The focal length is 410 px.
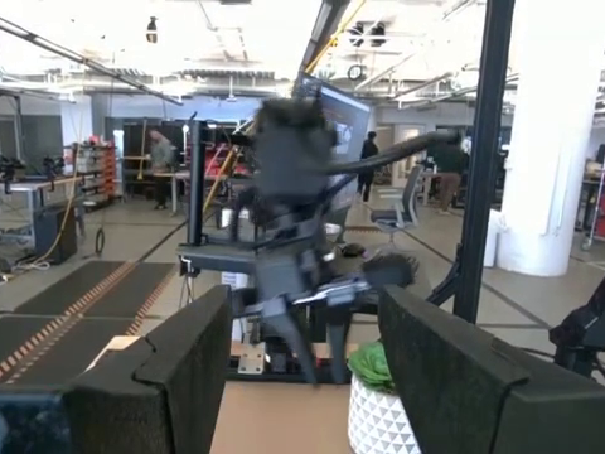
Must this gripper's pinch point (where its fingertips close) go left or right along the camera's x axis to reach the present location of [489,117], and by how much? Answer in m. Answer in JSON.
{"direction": "right", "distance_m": 0.323}

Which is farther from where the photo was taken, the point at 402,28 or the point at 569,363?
the point at 402,28

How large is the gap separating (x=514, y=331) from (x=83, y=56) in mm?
5996

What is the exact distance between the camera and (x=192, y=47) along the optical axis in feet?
18.39

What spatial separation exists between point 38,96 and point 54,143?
26.06 inches

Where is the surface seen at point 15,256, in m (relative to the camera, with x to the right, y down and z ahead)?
(-3.114, 0.321, 4.158)

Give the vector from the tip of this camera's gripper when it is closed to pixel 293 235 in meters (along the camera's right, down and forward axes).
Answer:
(-0.010, -0.013, 0.255)

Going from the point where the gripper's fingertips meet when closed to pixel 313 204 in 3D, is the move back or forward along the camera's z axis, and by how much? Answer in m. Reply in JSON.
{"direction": "forward", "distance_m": 0.247}

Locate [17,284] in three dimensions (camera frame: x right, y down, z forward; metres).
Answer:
(-2.653, 0.533, 3.556)

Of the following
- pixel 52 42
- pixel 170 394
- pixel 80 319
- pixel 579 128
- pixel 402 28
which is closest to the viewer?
pixel 170 394

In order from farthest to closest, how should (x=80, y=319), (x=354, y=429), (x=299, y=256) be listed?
(x=80, y=319), (x=354, y=429), (x=299, y=256)

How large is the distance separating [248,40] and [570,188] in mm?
4256

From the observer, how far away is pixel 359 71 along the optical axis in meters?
5.78

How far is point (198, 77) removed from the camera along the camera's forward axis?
5808 mm

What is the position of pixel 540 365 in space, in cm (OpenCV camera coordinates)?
(3.7, 2.2, 6.6)

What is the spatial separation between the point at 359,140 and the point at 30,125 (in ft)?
18.40

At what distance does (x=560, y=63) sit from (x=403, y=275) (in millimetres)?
4635

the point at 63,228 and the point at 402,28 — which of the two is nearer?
the point at 63,228

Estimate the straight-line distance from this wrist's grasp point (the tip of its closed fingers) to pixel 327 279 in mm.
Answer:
261

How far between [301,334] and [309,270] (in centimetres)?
6.6

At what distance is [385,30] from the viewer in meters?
5.54

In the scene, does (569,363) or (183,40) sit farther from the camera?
(183,40)

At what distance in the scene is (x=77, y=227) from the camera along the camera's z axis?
194.52 inches

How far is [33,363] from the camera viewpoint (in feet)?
7.69

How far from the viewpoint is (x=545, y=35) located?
13.148 feet

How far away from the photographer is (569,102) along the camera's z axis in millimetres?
4087

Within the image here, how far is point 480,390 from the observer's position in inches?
2.56
